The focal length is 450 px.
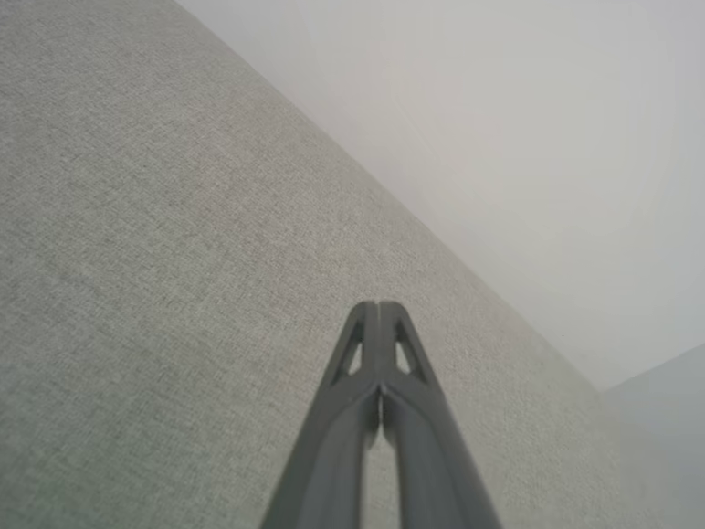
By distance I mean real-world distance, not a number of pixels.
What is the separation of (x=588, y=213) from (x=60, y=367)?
65.6cm

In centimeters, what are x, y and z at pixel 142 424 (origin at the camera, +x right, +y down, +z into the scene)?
(-7.8, 6.0, 17.0)

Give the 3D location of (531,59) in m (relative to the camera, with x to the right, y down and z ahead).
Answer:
(0.224, -0.257, 0.544)

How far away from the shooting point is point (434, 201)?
66.6cm

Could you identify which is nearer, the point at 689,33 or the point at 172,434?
the point at 172,434

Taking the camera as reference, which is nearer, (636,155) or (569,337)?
(636,155)

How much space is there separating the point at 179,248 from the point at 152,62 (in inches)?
6.92

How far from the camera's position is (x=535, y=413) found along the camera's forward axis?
0.361 meters

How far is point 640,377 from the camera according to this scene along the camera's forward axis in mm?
761

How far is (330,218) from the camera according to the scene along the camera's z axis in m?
0.342

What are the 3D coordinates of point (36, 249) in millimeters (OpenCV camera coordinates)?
(-125, -6, 184)

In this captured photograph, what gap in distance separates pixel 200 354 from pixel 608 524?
346 millimetres

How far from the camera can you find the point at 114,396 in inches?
6.69

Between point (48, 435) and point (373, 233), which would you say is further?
point (373, 233)

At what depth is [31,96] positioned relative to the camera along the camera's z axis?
0.234 meters

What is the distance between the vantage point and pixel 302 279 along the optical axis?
27.3 centimetres

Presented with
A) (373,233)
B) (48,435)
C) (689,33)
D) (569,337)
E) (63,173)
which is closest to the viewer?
(48,435)

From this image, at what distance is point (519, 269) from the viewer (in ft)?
2.288

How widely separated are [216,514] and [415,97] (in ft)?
1.806

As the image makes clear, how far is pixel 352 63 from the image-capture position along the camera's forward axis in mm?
589

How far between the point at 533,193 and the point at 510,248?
0.310 feet

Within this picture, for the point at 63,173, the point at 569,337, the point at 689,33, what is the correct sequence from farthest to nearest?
the point at 569,337 > the point at 689,33 > the point at 63,173

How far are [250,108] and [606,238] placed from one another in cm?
54.2
